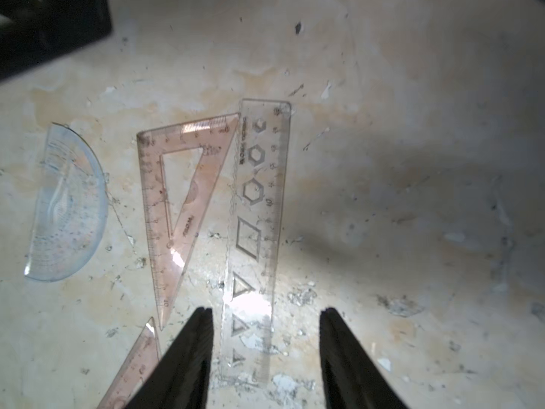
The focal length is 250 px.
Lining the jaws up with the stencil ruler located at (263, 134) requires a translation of 0.0 inches right and 1.6 inches up.
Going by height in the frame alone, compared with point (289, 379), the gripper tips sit higher.
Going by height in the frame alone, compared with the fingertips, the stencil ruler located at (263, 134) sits higher.
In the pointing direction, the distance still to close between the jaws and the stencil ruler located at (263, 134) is 3.4 inches.
